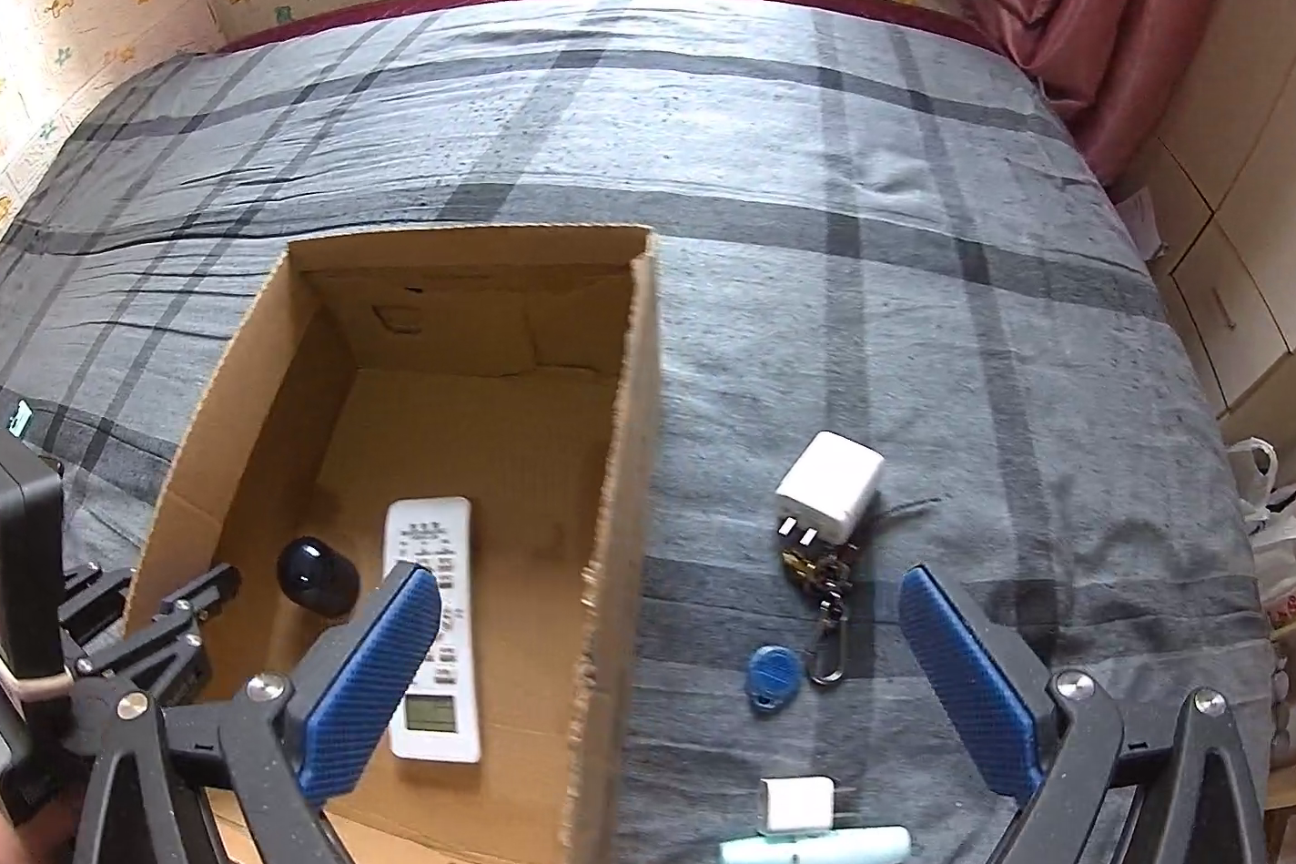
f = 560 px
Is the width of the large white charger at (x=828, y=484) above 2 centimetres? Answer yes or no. Yes.
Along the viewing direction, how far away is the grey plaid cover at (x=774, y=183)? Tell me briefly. Roughly 45.6 centimetres.
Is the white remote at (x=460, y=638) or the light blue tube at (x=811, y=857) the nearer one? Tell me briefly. The light blue tube is nearer the lens.
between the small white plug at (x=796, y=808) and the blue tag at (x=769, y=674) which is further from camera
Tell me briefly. The blue tag is further.
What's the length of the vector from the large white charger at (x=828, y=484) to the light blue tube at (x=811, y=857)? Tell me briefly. Around 18.7 centimetres.
